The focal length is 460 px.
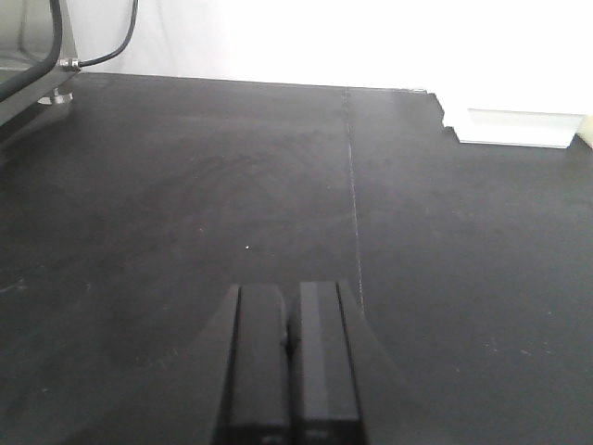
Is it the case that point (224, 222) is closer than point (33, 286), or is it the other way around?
point (33, 286)

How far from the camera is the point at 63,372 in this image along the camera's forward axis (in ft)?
0.910

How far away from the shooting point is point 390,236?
403 mm

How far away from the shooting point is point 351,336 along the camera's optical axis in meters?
0.089

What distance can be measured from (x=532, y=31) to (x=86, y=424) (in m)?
0.745

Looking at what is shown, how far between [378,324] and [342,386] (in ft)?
0.830

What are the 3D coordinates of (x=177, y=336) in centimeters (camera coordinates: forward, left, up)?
(30.3, 7.4, -8.9)

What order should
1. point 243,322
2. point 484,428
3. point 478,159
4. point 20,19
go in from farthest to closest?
point 20,19
point 478,159
point 484,428
point 243,322

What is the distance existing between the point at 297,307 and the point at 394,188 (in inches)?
15.44

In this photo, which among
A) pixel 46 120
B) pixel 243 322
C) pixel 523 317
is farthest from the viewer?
pixel 46 120

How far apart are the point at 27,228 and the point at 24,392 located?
176 mm

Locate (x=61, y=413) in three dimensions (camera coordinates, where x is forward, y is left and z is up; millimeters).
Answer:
(254, 126, -118)

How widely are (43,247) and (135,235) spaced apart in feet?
0.239

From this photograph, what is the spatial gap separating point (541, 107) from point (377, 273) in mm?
315

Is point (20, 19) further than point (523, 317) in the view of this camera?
Yes

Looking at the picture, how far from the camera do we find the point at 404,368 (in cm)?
29.3

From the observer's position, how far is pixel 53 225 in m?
0.402

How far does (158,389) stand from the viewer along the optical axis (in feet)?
0.236

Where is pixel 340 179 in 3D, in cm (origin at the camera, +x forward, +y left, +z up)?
(48.8, -5.6, 2.5)

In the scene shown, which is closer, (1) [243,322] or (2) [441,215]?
(1) [243,322]

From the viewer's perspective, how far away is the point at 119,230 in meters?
0.399

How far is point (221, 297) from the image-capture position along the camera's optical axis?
33.5cm

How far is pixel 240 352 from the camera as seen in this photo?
8.5cm
